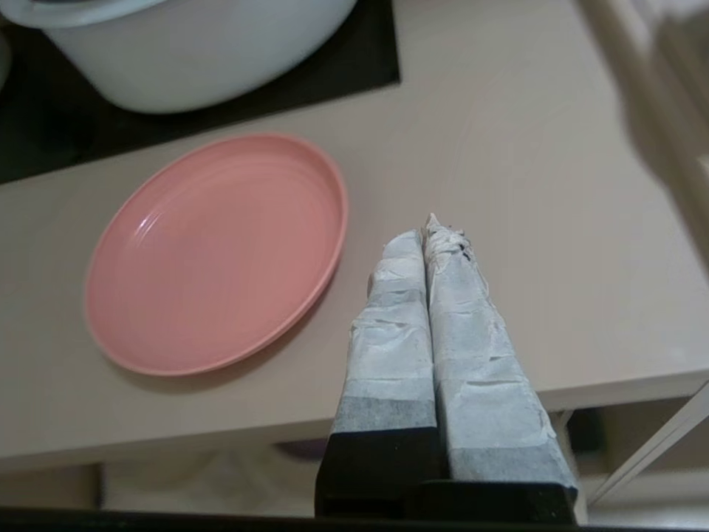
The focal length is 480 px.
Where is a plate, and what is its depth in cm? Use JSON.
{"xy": [216, 251], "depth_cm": 35.5}
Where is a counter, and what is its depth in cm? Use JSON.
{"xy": [538, 222], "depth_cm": 30.0}
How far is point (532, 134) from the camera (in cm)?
33.6
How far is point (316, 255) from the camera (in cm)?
32.7
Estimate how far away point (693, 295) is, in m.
0.25
